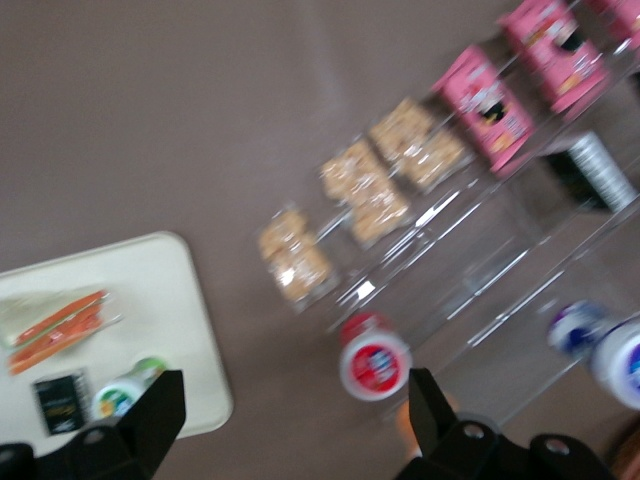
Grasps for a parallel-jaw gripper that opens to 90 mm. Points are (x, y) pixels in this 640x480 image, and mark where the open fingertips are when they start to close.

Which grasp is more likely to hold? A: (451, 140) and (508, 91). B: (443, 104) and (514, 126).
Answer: A

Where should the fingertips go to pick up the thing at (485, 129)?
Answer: [[450, 141], [507, 89]]

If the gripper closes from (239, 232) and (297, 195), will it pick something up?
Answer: No

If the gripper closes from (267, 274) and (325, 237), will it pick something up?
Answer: Yes

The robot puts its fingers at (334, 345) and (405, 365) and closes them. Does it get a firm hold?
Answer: Yes

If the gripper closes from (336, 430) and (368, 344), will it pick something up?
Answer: No

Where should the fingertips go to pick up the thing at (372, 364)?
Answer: [[329, 364], [415, 344]]

